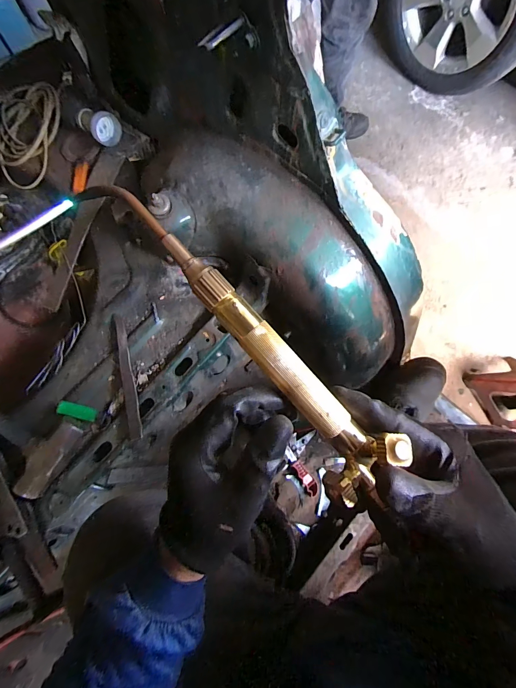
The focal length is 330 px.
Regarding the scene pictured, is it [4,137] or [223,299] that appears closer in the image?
[223,299]

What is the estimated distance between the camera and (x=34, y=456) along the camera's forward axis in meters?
0.56

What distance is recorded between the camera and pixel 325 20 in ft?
3.82

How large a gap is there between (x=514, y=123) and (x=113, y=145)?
6.289 ft

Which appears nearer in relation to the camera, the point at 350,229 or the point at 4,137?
the point at 350,229

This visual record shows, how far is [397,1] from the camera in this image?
5.040ft

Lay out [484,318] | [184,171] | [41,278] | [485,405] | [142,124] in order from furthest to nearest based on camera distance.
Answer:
[484,318], [485,405], [41,278], [142,124], [184,171]

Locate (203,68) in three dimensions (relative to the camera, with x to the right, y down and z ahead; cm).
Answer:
(-7.8, -38.9, 46.8)

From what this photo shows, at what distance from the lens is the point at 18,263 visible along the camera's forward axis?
2.673 ft

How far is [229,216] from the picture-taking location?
0.52m

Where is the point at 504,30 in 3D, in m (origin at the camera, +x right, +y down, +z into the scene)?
(0.973, -1.240, 1.309)

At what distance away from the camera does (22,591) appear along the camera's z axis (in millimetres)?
602

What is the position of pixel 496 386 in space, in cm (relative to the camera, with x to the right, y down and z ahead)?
(85.5, 15.2, 118.9)

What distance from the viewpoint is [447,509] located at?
0.692 feet

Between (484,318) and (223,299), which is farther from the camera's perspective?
(484,318)

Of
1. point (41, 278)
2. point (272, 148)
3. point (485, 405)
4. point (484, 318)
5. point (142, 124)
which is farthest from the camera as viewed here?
point (484, 318)

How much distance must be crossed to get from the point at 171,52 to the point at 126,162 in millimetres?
264

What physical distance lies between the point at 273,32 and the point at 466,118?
5.896 feet

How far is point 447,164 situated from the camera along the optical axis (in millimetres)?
1560

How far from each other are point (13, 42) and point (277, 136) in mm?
731

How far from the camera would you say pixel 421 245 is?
1.43 m

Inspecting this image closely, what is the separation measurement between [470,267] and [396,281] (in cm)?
113.0

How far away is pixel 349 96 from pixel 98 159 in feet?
4.99
